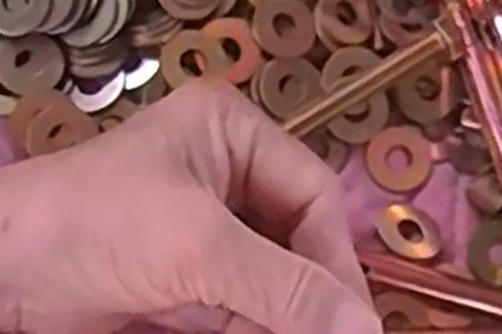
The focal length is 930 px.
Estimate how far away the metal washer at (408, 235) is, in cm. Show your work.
Opposite edges: (377, 231), (438, 231)
Actual size ≈ 2.3 cm
Apparent size = 438 - 377 = 61 px
Distance from the camera = focal length · actual size / apparent size = 930 · 2.3 / 61 = 35.1 cm
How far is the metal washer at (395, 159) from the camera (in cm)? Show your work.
Opposite edges: (365, 159), (434, 159)
Actual size ≈ 2.6 cm
Apparent size = 434 - 365 = 69 px
Distance from the camera = focal length · actual size / apparent size = 930 · 2.6 / 69 = 35.0 cm
